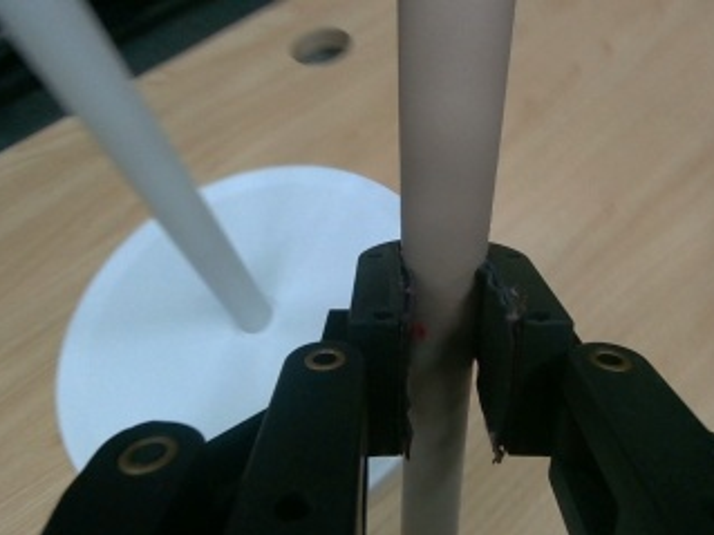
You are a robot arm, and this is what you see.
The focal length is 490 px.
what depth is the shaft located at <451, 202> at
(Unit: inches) 3.1 inches
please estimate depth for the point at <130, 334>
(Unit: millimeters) 267 millimeters
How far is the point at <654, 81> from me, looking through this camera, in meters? 0.315 meters
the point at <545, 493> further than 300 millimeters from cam No
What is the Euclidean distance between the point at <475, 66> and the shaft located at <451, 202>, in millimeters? 21 millimeters
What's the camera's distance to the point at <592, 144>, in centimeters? 29.5 centimeters
